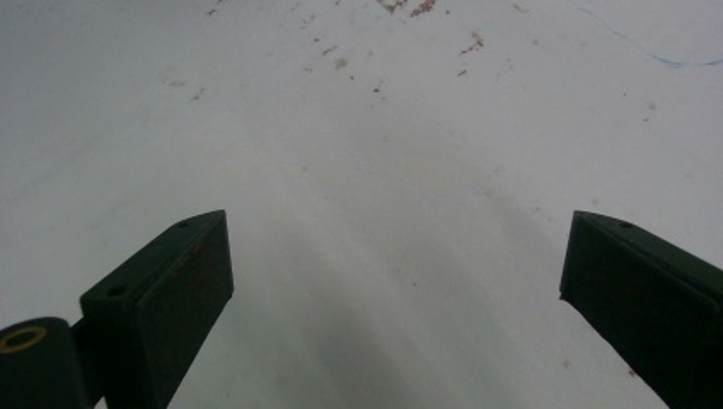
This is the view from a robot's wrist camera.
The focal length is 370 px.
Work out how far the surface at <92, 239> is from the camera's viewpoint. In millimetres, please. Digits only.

148

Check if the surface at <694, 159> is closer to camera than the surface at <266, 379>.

No.

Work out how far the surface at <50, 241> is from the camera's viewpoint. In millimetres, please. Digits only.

148

